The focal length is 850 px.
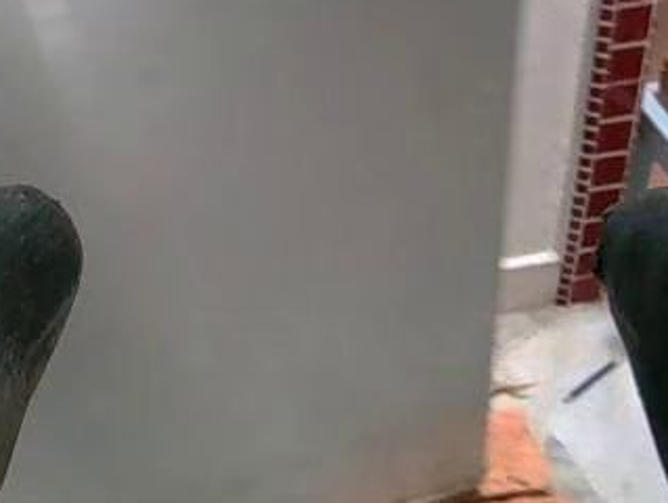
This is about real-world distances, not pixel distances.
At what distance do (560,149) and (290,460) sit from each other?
0.611m

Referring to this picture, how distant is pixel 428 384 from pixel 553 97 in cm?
51.8

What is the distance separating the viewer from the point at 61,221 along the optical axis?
3.87 inches

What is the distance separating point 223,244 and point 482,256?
0.183 m

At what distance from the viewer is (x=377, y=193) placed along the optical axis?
20.34 inches

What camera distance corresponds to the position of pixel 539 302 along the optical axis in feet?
3.963

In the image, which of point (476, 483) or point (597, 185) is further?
point (597, 185)

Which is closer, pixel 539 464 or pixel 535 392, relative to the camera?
pixel 539 464

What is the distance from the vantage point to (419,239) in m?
0.550

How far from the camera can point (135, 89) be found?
16.71 inches

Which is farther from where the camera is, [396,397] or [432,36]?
[396,397]

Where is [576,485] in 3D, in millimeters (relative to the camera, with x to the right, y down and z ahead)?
(274, 263, 1001)

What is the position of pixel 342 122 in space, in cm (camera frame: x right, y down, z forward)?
(0.4, -7.4, 47.8)

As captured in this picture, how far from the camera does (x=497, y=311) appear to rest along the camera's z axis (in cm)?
61.6

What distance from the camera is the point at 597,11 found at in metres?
0.963

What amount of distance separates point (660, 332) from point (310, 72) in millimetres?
378

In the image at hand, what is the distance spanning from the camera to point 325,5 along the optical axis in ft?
1.416

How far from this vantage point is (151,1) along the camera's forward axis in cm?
40.0

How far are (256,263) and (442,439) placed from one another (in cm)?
26.6

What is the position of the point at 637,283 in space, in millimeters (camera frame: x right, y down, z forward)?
(34, 3, 98)

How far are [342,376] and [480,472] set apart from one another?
8.19 inches

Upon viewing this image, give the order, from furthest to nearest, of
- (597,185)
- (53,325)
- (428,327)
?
(597,185) > (428,327) > (53,325)

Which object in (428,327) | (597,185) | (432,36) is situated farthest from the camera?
(597,185)
